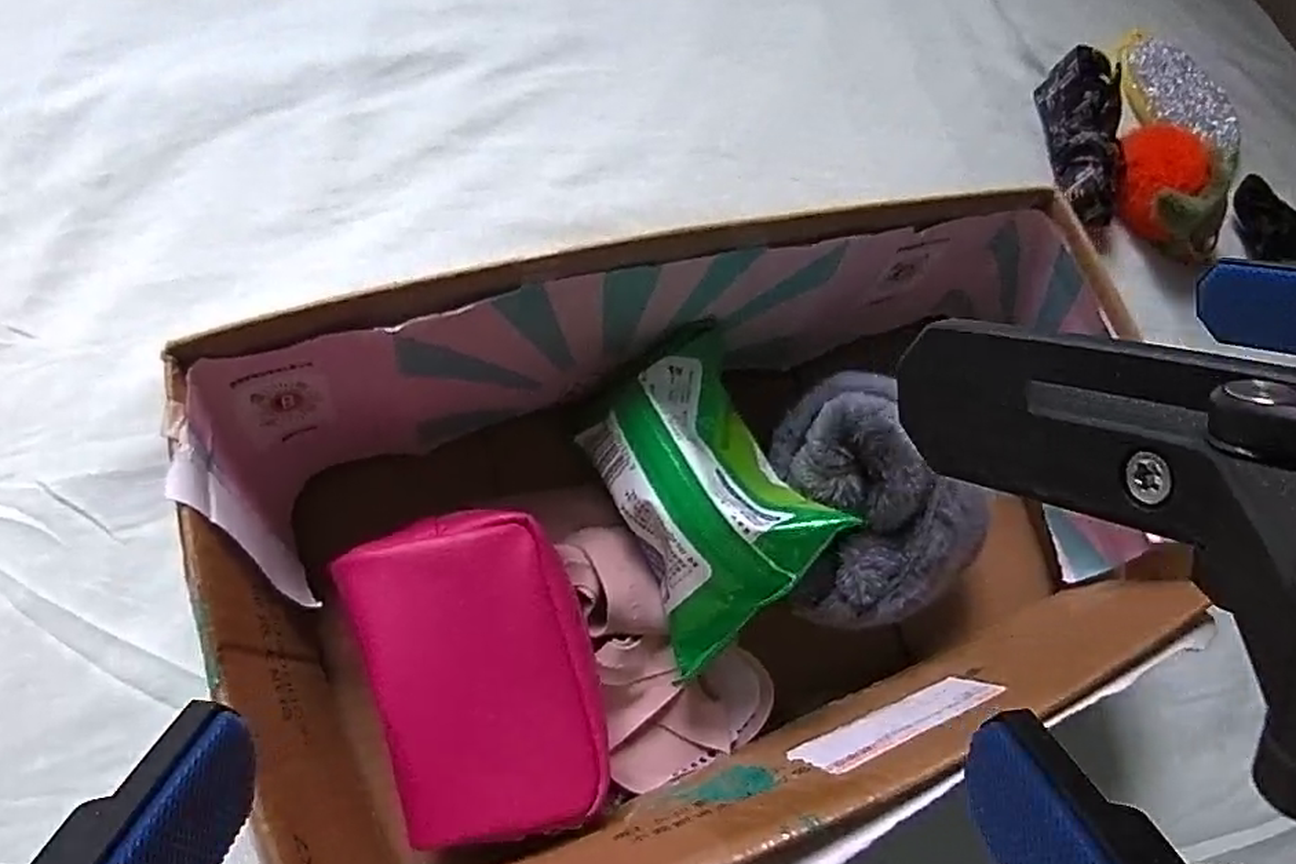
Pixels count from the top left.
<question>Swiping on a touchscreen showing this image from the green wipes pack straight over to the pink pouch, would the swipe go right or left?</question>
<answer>left</answer>
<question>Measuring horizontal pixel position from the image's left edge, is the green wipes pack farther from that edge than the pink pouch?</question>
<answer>yes</answer>
